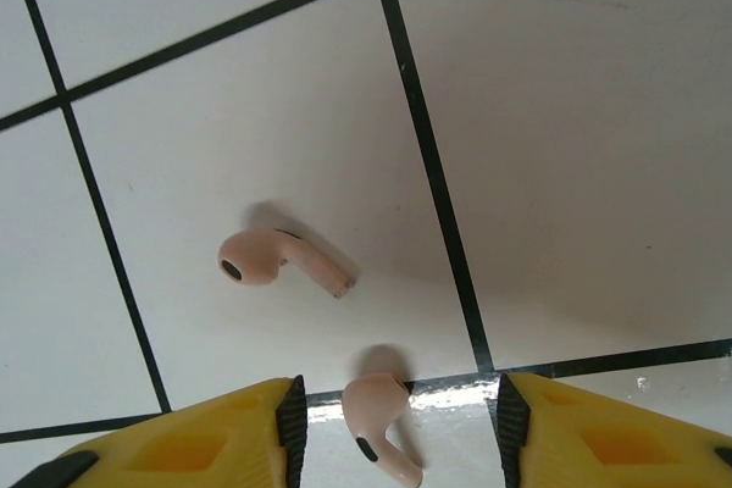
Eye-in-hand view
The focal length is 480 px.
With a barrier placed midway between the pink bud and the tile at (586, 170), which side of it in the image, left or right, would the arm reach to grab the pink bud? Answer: left
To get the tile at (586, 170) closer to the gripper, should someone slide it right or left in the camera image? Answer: left
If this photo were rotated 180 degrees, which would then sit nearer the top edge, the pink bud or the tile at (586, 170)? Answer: the pink bud
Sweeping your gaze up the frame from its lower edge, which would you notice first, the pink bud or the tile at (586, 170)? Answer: the pink bud
